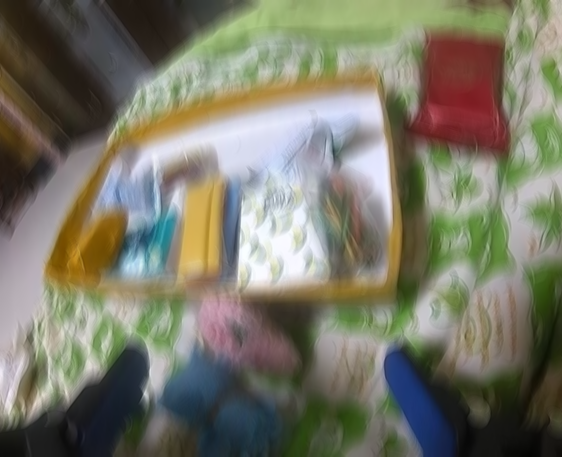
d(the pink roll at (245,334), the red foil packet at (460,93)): 22.0 cm
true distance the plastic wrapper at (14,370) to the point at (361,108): 40.1 cm
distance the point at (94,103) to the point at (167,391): 210.7 cm
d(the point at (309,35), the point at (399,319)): 30.5 cm
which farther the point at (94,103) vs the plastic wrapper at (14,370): the point at (94,103)
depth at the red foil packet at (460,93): 19.2 cm
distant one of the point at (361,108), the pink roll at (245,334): the point at (361,108)
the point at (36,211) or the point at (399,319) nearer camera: the point at (399,319)
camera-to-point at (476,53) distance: 20.8 cm
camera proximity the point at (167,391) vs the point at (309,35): the point at (167,391)
